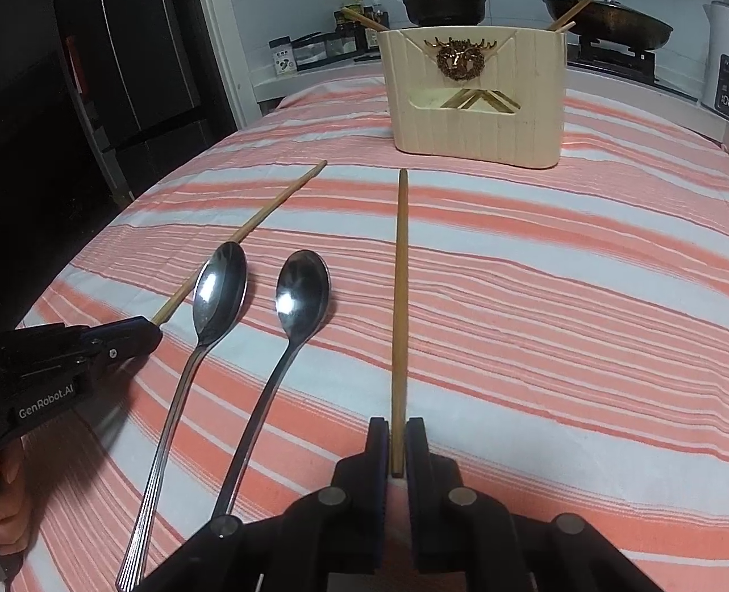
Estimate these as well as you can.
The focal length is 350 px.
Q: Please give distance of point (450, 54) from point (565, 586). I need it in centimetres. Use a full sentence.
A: distance from point (450, 54) to point (565, 586) is roughly 31.4 centimetres
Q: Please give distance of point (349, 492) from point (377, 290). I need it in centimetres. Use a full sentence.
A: distance from point (349, 492) to point (377, 290) is roughly 12.0 centimetres
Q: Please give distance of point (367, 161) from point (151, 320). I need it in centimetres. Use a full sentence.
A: distance from point (367, 161) to point (151, 320) is roughly 23.0 centimetres
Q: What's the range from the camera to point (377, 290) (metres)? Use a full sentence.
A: From the lens, point (377, 290) is about 0.183 metres away.
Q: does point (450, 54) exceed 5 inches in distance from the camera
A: Yes
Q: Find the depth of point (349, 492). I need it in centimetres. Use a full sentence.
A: The estimated depth of point (349, 492) from the camera is 7.4 centimetres.
